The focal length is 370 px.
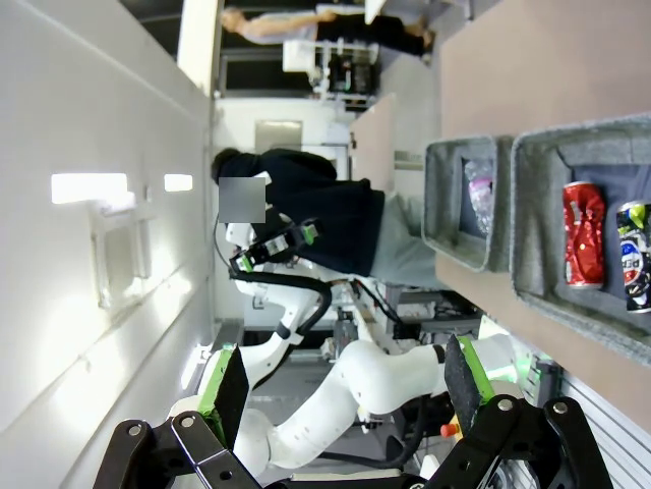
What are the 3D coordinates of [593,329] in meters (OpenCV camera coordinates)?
(0.285, 0.079, 0.315)

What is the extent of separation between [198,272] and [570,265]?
5.171 metres

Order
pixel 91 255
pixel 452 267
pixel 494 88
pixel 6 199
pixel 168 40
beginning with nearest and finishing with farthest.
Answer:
pixel 494 88, pixel 452 267, pixel 6 199, pixel 91 255, pixel 168 40

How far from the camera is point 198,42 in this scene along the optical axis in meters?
5.384

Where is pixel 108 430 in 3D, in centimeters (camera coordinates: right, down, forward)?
(-163.4, 133.5, 228.4)

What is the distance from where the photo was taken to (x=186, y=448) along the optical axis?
0.084m

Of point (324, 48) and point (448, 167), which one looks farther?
point (324, 48)

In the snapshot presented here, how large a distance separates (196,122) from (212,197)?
46.91 inches

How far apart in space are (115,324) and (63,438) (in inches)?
44.25

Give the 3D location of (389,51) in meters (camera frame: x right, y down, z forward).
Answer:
(0.842, -2.591, 4.240)

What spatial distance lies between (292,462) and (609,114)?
865 millimetres

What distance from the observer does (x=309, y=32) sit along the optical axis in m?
2.783

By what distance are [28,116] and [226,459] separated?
228.4 cm

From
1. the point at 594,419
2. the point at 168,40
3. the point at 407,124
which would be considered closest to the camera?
the point at 594,419

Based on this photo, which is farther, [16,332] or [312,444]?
[16,332]

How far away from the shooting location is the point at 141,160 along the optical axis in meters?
3.217

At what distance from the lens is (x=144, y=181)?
3299 millimetres

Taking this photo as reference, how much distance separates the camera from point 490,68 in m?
0.604

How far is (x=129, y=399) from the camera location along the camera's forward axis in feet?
8.876

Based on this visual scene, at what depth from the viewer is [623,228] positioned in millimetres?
294

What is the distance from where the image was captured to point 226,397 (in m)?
0.119

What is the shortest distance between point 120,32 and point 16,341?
245.9cm

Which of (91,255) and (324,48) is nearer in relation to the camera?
(91,255)
